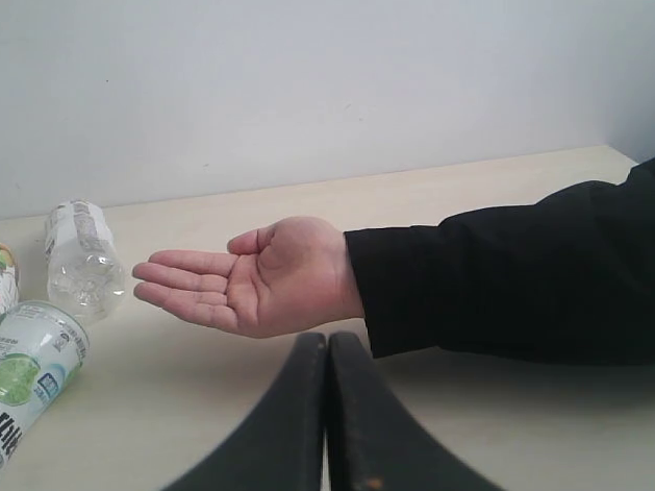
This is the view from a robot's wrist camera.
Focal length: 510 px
* **the surface at x=180, y=322 z distance from camera:** 17.7 in
* **the surface at x=408, y=281 depth estimate:** 11.7 in
* **line length the surface at x=174, y=91 to the surface at x=221, y=152:** 3.5 in
* **the surface at x=651, y=145 vs the surface at x=221, y=152 closest:** the surface at x=221, y=152
* **the surface at x=115, y=403/the surface at x=652, y=212 closer to camera:** the surface at x=652, y=212
* **the surface at x=408, y=281 / the surface at x=652, y=212 distance:** 5.2 in
* **measured depth of the surface at x=174, y=91:** 22.6 in
